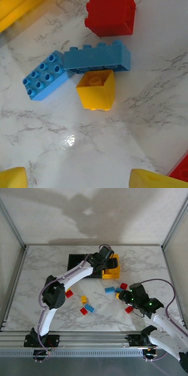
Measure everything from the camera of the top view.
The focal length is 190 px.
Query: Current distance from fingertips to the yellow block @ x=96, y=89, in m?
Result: 0.103
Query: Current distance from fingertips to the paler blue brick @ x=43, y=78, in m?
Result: 0.156
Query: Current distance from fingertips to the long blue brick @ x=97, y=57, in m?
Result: 0.120
